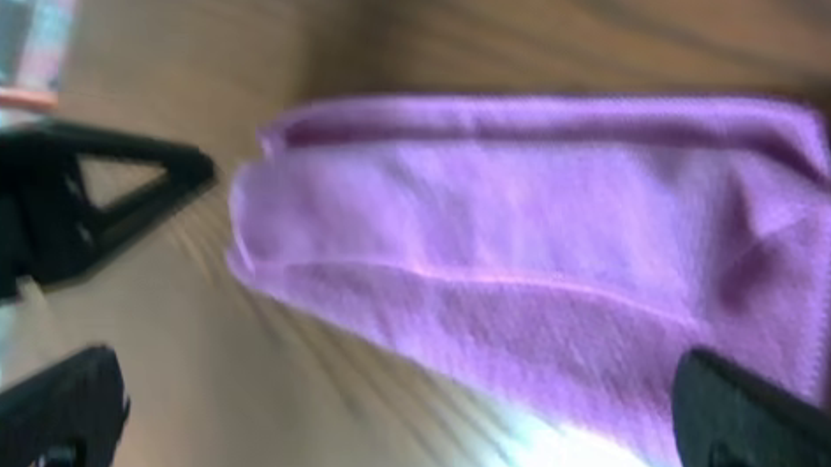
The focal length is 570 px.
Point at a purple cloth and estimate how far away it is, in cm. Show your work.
Pixel: (543, 238)
Edge pixels: (538, 97), (538, 409)
Size in the image = 409 - 97 = 312 px
Actual size: about 12.4 cm
Distance from the camera = focal length * actual size / size in the image = 570 * 12.4 / 312 = 22.7 cm
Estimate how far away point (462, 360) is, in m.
0.243
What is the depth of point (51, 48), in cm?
96.4
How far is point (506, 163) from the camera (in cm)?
23.3
